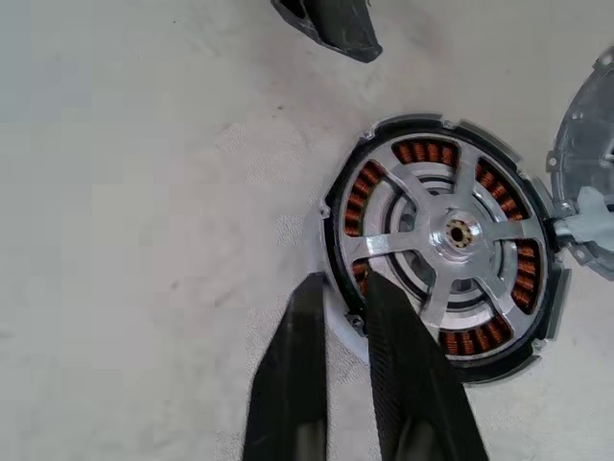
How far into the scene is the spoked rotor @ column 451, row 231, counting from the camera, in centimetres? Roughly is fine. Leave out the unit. 12
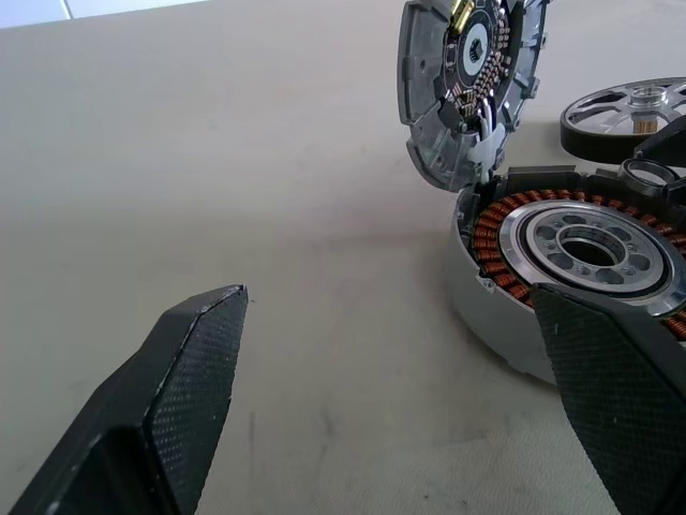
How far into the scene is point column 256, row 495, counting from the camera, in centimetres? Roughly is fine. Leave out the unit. 9
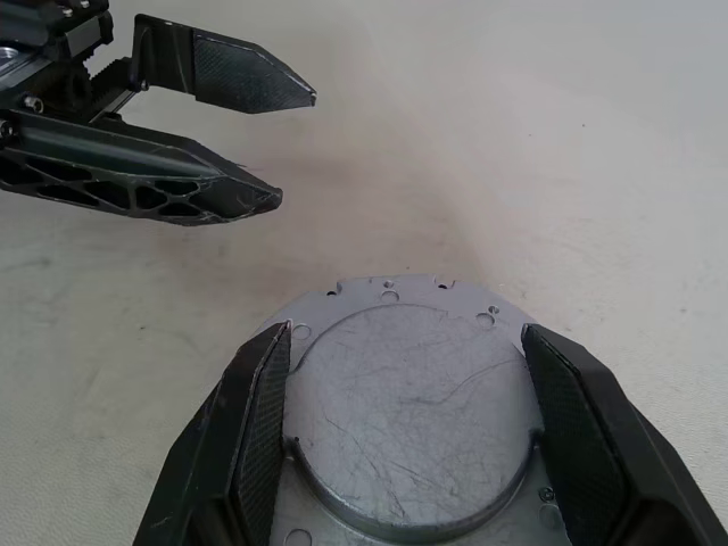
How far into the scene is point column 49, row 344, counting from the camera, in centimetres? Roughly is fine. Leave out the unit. 14
